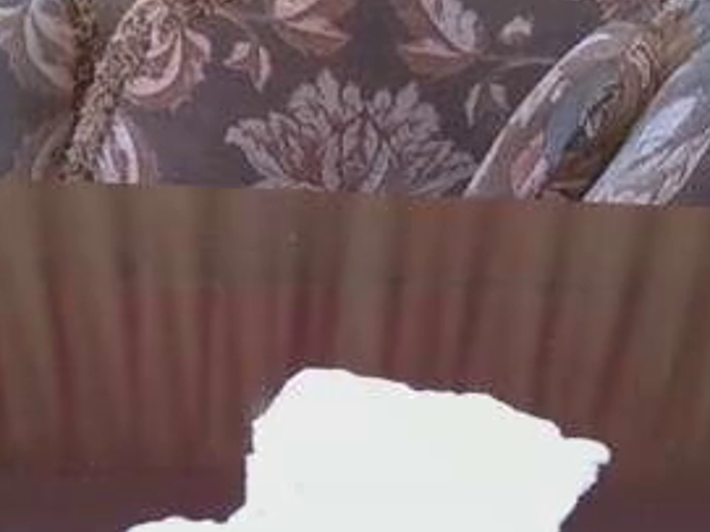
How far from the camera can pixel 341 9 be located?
1.26 metres

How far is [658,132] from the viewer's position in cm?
88.9

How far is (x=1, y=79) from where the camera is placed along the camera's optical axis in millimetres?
1300

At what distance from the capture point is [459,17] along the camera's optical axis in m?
1.26

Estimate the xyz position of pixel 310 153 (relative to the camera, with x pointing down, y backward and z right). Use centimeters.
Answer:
(-13.5, -126.8, -5.4)

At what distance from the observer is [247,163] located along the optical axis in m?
1.27

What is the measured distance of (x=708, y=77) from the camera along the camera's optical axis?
2.948 ft

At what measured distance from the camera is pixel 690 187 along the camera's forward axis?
792 mm

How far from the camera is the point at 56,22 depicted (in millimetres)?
1318

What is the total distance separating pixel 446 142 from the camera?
4.202 feet
